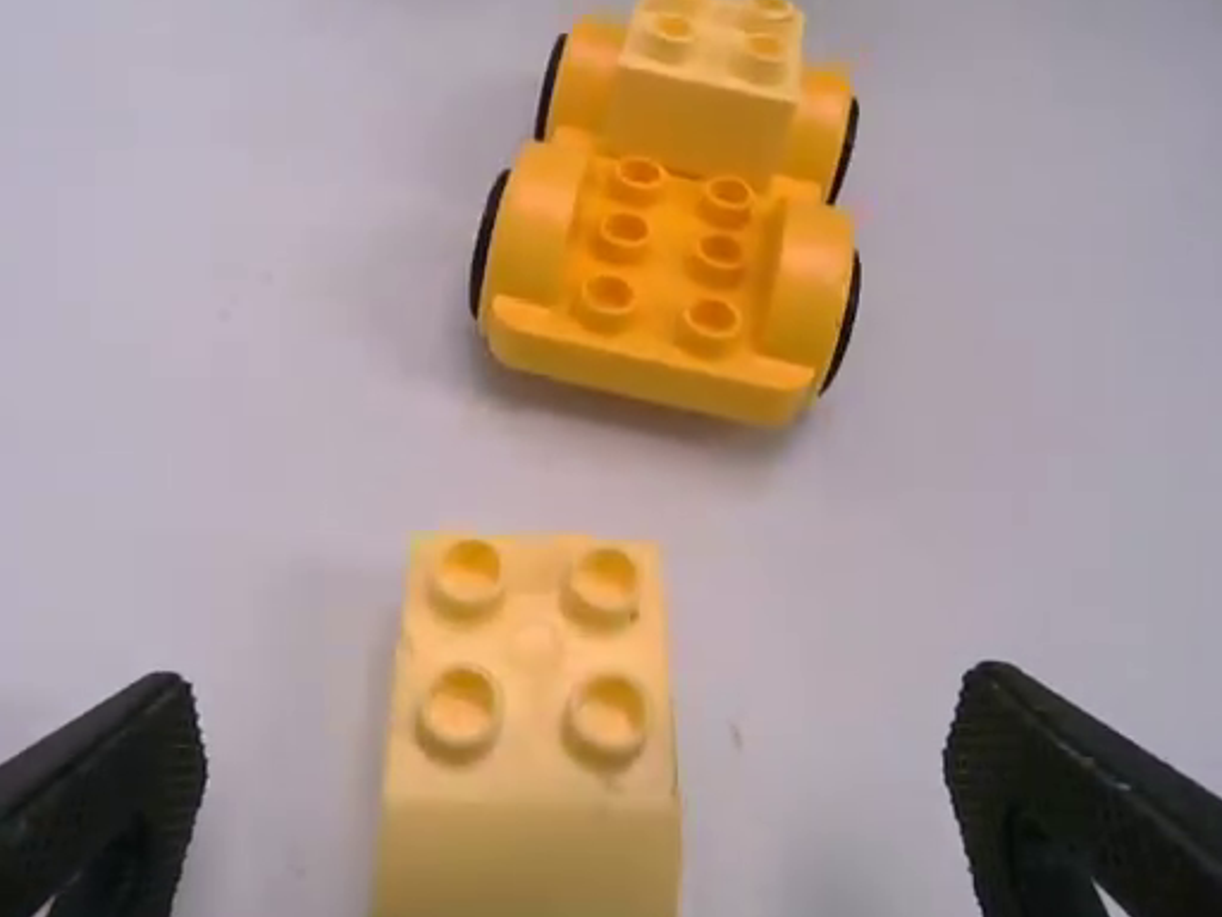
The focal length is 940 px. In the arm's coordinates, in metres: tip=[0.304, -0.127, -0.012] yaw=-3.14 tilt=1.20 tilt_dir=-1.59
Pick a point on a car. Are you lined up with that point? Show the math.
Car: at (662, 294)
Where the gripper would land if it went straight down: (574, 756)
Error right in the image ≈ 0.014 m
Error up in the image ≈ 0.075 m
Image right, in the arm's axes = (cos(yaw), sin(yaw)) = (cos(-3.14), sin(-3.14)) = (-1.000, -0.002)
Image up, in the arm's axes = (-sin(yaw), cos(yaw)) = (0.002, -1.000)
Move = error right × image right + error up × image up = 0.014 × (-1.000, -0.002) + 0.075 × (0.002, -1.000) = (-0.014, -0.075) m
Target = tip + move = (0.304, -0.127) + (-0.014, -0.075) = (0.290, -0.202) m
Distance to move = √((-0.014)² + (-0.075)²) = 0.076 m
Lined up (within 0.02 m)? 0.076 ≥ 0.02, so no
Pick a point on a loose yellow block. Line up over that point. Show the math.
Loose yellow block: at (526, 762)
Where the gripper would land if it went straight down: (574, 756)
Error right in the image ≈ -0.005 m
Error up in the image ≈ -0.001 m
Image right, in the arm's axes = (cos(yaw), sin(yaw)) = (cos(-3.14), sin(-3.14)) = (-1.000, -0.002)
Image up, in the arm's axes = (-sin(yaw), cos(yaw)) = (0.002, -1.000)
Move = error right × image right + error up × image up = -0.005 × (-1.000, -0.002) + (-0.001) × (0.002, -1.000) = (0.005, 0.001) m
Target = tip + move = (0.304, -0.127) + (0.005, 0.001) = (0.309, -0.126) m
Distance to move = √(0.005² + 0.001²) = 0.005 m
Lined up already (within 0.02 m)? 0.005 < 0.02, so yes
